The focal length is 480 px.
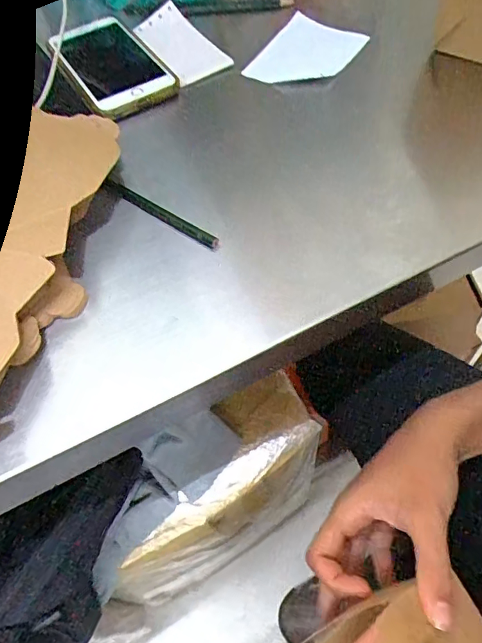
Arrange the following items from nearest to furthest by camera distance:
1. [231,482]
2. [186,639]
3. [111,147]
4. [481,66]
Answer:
1. [111,147]
2. [481,66]
3. [231,482]
4. [186,639]

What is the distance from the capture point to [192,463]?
1.743ft

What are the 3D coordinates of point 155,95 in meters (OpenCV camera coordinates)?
(-0.075, -0.198, 0.423)

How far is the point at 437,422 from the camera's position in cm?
35.8

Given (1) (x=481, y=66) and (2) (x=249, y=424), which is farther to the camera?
(2) (x=249, y=424)

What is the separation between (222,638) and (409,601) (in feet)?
2.52

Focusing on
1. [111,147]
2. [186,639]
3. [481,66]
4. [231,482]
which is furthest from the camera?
[186,639]

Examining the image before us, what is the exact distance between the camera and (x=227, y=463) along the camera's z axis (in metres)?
0.55

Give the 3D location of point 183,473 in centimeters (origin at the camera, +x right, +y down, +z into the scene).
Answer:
(-6.3, 16.6, 52.7)

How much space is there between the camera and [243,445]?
0.55 metres

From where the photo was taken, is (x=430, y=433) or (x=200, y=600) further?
(x=200, y=600)

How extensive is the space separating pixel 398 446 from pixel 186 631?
77.3cm

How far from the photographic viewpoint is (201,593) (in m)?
0.95

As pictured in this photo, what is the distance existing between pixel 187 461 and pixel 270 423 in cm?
10.4

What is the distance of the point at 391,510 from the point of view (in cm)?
33.3

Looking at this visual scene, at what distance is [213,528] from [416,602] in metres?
0.28

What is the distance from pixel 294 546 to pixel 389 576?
64.0 cm

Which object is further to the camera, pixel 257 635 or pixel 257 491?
pixel 257 635

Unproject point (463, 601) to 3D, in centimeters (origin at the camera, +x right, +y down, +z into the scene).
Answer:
(14.3, 18.0, 30.9)

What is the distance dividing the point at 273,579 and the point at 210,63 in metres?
0.91

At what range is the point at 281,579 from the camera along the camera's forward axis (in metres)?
0.96

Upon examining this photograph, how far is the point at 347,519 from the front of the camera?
34.4 centimetres

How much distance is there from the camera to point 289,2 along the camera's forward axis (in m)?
0.51
